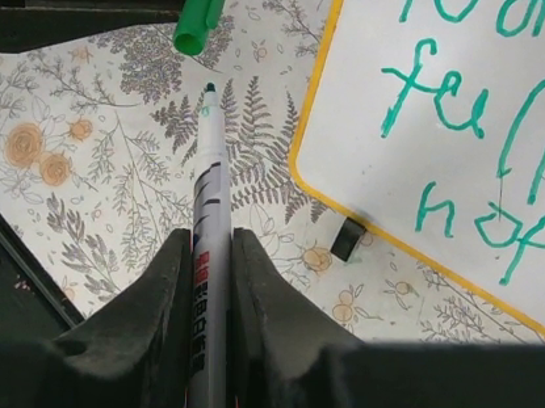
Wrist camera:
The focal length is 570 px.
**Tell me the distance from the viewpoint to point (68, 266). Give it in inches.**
17.2 in

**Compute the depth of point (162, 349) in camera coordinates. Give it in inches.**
3.1 in

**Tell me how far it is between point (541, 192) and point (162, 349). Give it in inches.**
10.3 in

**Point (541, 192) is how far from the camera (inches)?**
11.6 in

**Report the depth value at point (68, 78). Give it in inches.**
18.4 in

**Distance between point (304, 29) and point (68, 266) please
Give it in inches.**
10.2 in

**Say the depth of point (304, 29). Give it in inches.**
16.8 in

